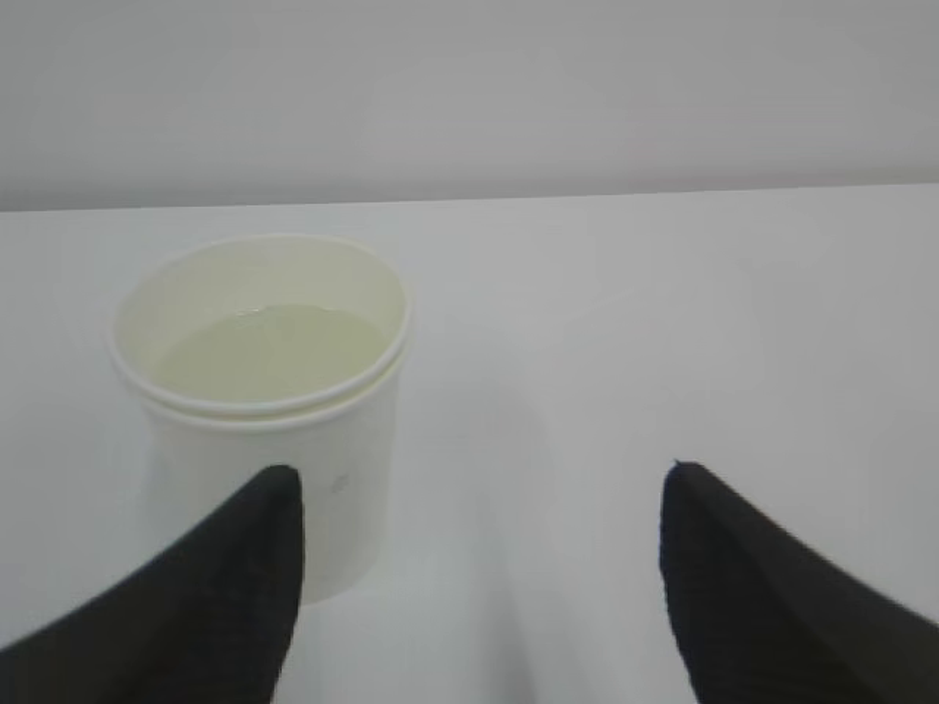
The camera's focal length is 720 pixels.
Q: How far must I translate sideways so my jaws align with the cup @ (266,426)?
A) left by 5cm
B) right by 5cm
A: A
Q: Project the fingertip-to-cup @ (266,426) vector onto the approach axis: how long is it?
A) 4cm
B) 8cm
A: A
